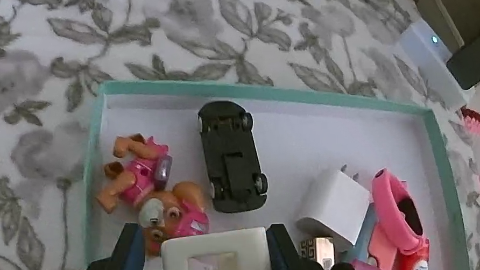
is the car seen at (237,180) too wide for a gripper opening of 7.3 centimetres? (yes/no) No
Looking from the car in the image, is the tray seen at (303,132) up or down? Up
